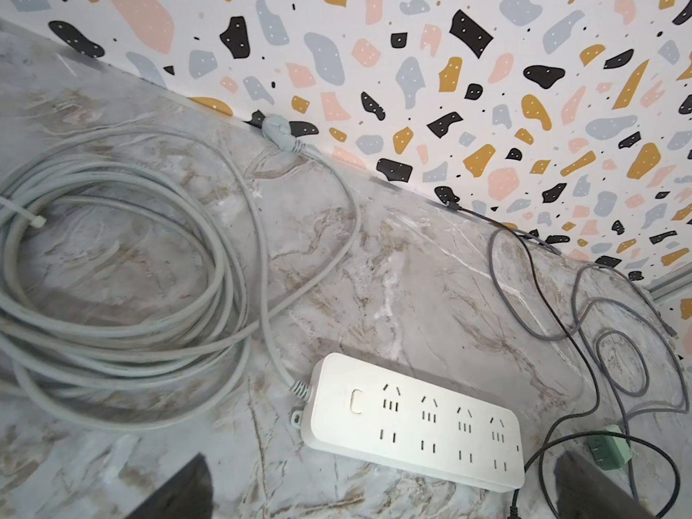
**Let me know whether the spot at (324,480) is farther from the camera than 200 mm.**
yes

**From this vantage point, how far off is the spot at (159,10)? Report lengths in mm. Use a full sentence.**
Seen from the camera, the spot at (159,10) lies at a depth of 378 mm.

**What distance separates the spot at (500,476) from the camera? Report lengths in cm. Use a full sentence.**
Along the camera's viewing axis, the spot at (500,476) is 31.3 cm out.

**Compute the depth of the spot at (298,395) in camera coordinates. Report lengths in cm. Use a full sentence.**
The distance from the camera to the spot at (298,395) is 30.4 cm.

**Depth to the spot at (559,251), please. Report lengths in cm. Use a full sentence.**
The range from the camera to the spot at (559,251) is 63.8 cm.

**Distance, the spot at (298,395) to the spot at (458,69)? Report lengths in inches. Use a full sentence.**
As the crow flies, the spot at (298,395) to the spot at (458,69) is 14.9 in.

